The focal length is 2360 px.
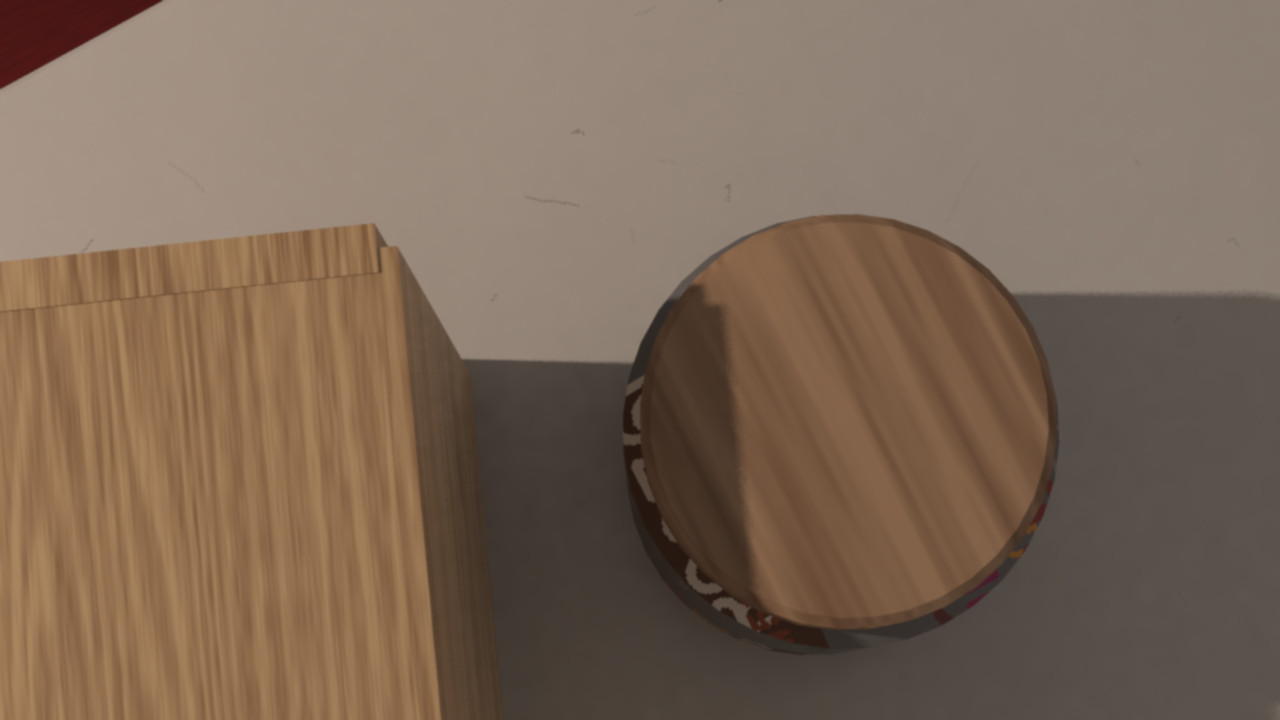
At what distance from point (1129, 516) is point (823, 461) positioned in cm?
14.1

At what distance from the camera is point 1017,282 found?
572 mm

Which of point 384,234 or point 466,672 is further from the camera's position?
point 384,234

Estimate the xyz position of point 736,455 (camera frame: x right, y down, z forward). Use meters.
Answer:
(0.018, 0.018, 0.451)

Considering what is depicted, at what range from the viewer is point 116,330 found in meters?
0.402

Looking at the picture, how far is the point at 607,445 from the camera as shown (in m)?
0.567

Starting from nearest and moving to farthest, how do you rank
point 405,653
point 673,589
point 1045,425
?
point 405,653 → point 1045,425 → point 673,589

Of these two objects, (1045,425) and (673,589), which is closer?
(1045,425)

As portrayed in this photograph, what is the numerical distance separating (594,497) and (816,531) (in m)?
0.125

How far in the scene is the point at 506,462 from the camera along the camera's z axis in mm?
567

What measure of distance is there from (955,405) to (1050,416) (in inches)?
0.72

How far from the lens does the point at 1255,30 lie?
580 mm

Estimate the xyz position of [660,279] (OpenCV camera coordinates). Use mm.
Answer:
(5, -20, 573)

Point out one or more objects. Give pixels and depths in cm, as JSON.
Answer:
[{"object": "jar", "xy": [838, 435], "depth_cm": 45.1}]

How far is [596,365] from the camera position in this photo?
1.869 ft

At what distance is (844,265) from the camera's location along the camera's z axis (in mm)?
456

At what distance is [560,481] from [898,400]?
13.5cm

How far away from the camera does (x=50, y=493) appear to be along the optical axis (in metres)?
0.398
